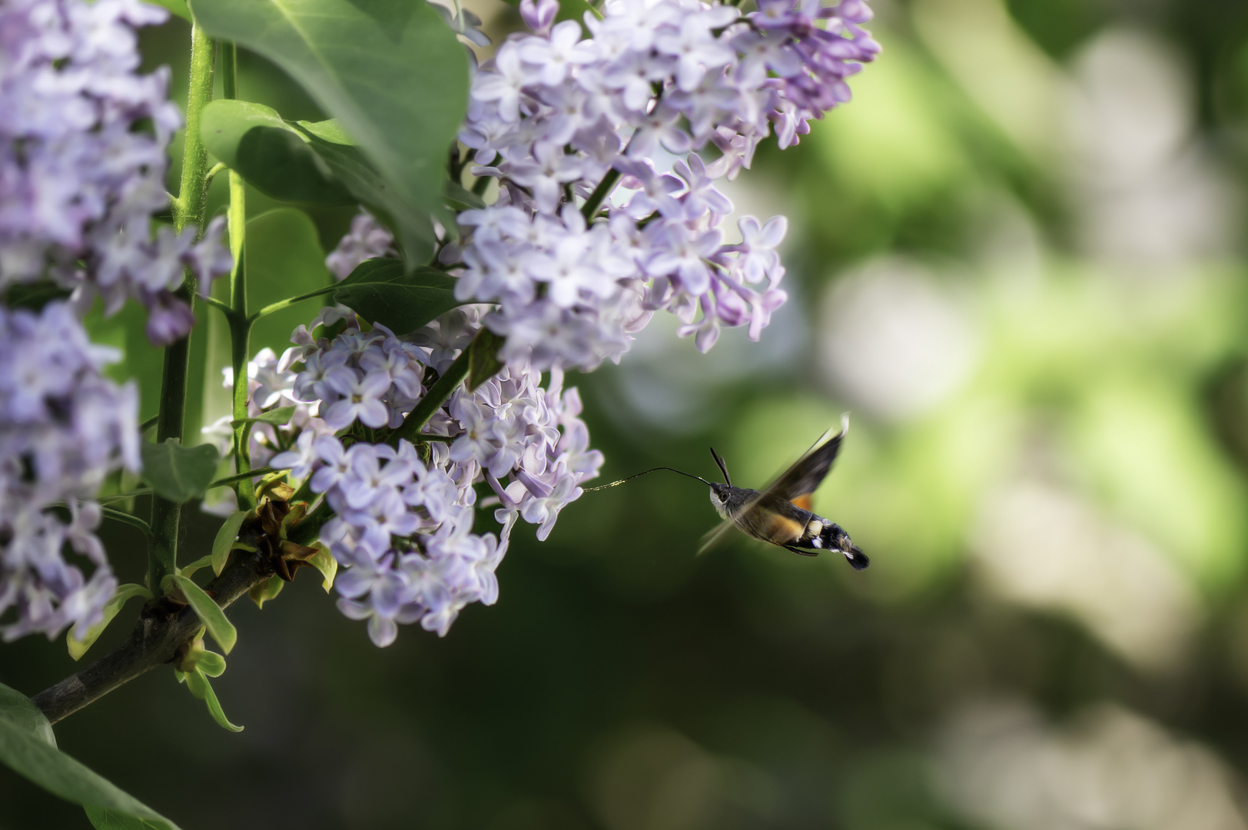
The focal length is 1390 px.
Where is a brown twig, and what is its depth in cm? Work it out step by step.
Location: (149, 640)
Opposite edges: (44, 713), (266, 561)
Apparent size = √((266 - 44)² + (713 - 561)²) = 269 px
Actual size ≈ 5.2 cm
Depth = focal length × actual size / apparent size = 1390 × 5.2 / 269 = 26.9 cm
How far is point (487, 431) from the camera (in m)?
0.267
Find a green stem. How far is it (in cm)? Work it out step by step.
Location: (182, 348)
Opposite edges: (157, 588), (202, 29)
Apparent size = √((202 - 157)² + (588 - 29)²) = 561 px
Actual size ≈ 10.7 cm
Depth = focal length × actual size / apparent size = 1390 × 10.7 / 561 = 26.5 cm
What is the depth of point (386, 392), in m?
0.264
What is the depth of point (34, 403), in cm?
20.5
